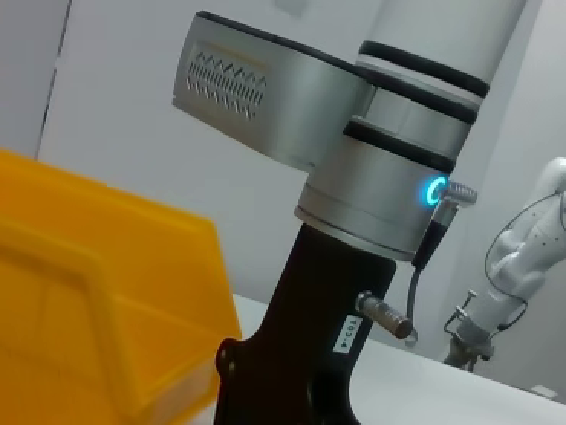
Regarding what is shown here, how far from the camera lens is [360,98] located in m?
0.378

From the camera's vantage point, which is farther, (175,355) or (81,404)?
(175,355)

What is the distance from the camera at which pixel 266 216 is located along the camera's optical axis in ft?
2.835

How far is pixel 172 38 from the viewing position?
2.772 ft

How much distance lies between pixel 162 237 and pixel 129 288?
0.037m

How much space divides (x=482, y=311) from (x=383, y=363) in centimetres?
135.0

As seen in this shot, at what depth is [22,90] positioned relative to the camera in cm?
80.7

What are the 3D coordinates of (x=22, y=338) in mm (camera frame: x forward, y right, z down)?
(420, -120, 58)

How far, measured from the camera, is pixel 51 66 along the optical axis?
84.9 centimetres

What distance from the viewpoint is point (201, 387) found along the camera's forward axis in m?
0.499

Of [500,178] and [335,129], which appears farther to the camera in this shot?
[500,178]

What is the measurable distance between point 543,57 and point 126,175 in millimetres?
1860

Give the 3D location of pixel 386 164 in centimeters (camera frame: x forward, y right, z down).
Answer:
(38.0, 4.1, -1.9)

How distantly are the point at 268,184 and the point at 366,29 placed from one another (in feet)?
0.531

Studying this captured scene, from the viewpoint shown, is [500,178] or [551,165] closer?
[551,165]

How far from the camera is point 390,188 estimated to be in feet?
1.253

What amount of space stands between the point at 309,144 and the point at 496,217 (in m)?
2.284

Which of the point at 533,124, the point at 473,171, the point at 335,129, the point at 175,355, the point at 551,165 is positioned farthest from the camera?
the point at 533,124

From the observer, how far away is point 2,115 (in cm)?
78.2

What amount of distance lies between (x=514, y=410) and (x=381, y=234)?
15.89 inches

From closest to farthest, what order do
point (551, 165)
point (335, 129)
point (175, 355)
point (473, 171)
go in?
point (335, 129) < point (175, 355) < point (473, 171) < point (551, 165)

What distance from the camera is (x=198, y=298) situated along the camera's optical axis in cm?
52.6

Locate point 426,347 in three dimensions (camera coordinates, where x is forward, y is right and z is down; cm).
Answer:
(87.4, 13.0, 12.5)
